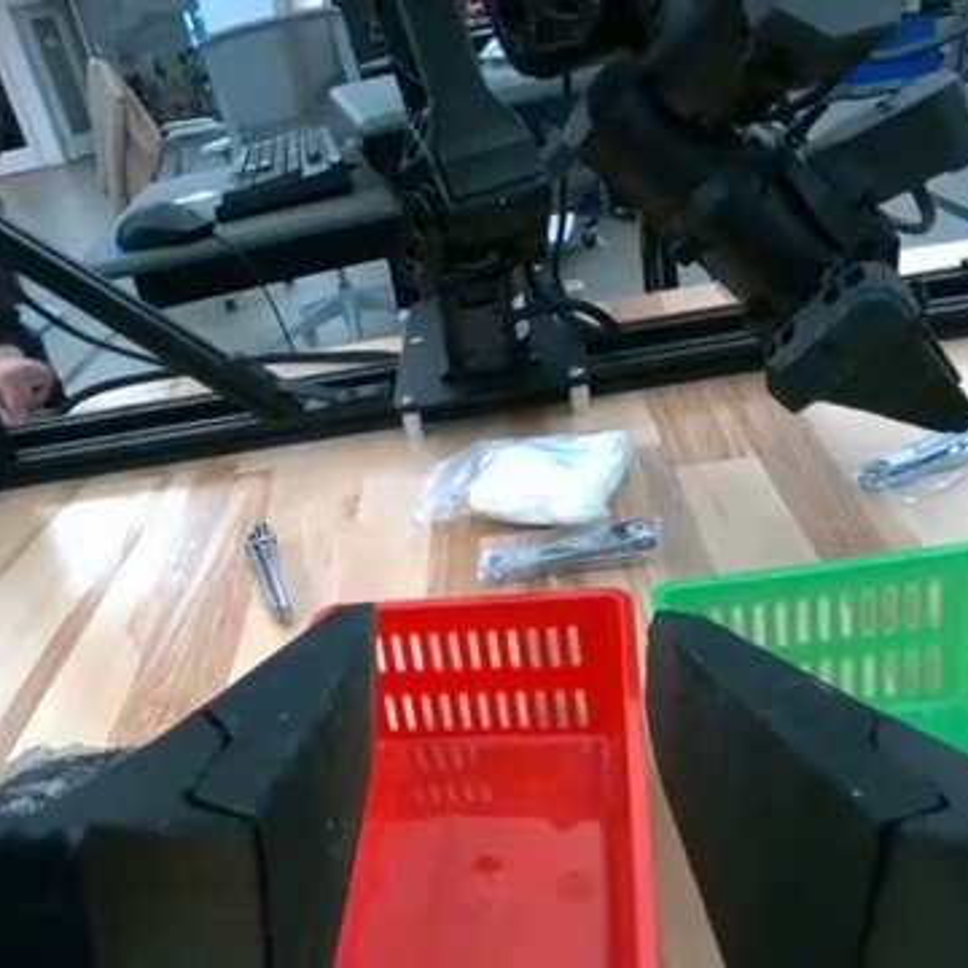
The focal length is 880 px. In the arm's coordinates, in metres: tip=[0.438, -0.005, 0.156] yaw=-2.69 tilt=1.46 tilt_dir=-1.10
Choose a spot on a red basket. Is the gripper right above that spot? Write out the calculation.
Red basket: at (493, 781)
Going straight down, the gripper lands: below the image
Error right in the image: about -0.019 m
Error up in the image: about 0.139 m
Image right, in the arm's axes = (cos(yaw), sin(yaw)) = (cos(-2.69), sin(-2.69)) = (-0.900, -0.436)
Image up, in the arm's axes = (-sin(yaw), cos(yaw)) = (0.436, -0.900)
Move = error right * image right + error up * image up = -0.019 * (-0.900, -0.436) + 0.139 * (0.436, -0.900) = (0.078, -0.117) m
Goal = tip + move = (0.438, -0.005) + (0.078, -0.117) = (0.516, -0.122) m
Length of the move = sqrt(0.078^2 + (-0.117)^2) = 0.141 m
Lined up (within 0.02 m)? 0.141 >= 0.02, so no
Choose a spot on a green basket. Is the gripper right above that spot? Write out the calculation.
Green basket: at (939, 670)
Going straight down, the gripper lands: below the image
Error right in the image: about 0.135 m
Error up in the image: about 0.143 m
Image right, in the arm's axes = (cos(yaw), sin(yaw)) = (cos(-2.69), sin(-2.69)) = (-0.900, -0.436)
Image up, in the arm's axes = (-sin(yaw), cos(yaw)) = (0.436, -0.900)
Move = error right * image right + error up * image up = 0.135 * (-0.900, -0.436) + 0.143 * (0.436, -0.900) = (-0.059, -0.188) m
Goal = tip + move = (0.438, -0.005) + (-0.059, -0.188) = (0.379, -0.193) m
Length of the move = sqrt((-0.059)^2 + (-0.188)^2) = 0.197 m
Lined up (within 0.02 m)? 0.197 >= 0.02, so no
